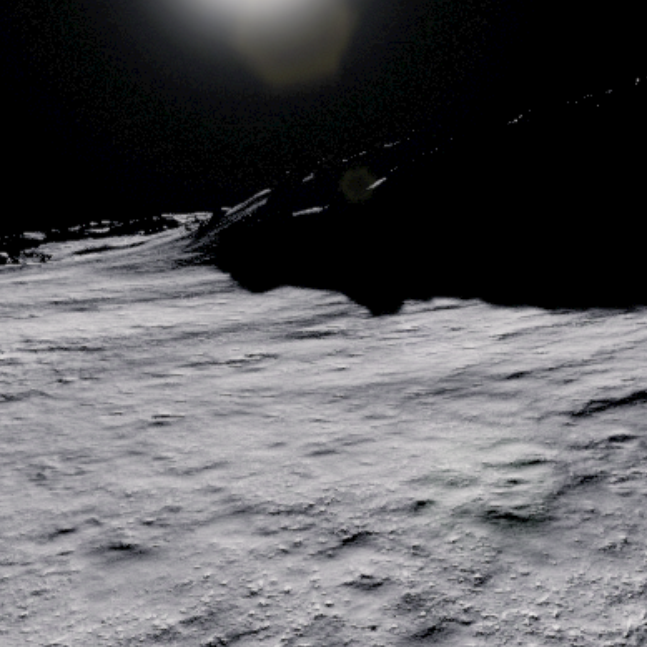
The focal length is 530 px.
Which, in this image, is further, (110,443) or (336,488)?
(110,443)

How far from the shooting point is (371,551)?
323 inches

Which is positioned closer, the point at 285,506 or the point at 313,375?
the point at 285,506

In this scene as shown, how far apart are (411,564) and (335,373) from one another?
954 centimetres

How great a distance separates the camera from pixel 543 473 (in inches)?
379

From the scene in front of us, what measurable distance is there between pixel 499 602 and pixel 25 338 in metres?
26.6

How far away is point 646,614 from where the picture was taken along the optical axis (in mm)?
6293

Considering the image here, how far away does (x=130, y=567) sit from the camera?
860cm

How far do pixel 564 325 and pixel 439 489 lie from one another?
35.8 feet

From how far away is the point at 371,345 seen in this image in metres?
19.8

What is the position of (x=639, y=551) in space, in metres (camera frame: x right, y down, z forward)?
(4.35, 3.09, 7.30)

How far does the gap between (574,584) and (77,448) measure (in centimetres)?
1089

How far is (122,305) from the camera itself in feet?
121

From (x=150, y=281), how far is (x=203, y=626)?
44488mm

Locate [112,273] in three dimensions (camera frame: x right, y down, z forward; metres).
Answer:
(-21.28, -5.49, 57.44)

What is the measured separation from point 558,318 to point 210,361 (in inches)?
505

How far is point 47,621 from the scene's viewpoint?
775 cm

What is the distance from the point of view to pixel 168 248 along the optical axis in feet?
233

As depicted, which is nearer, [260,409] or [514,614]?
[514,614]

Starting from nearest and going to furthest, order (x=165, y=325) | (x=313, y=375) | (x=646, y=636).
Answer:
(x=646, y=636) → (x=313, y=375) → (x=165, y=325)

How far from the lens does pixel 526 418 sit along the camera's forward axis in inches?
469

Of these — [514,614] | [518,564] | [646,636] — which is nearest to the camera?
[646,636]

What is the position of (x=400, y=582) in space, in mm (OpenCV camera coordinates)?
(1066, 3362, 7469)
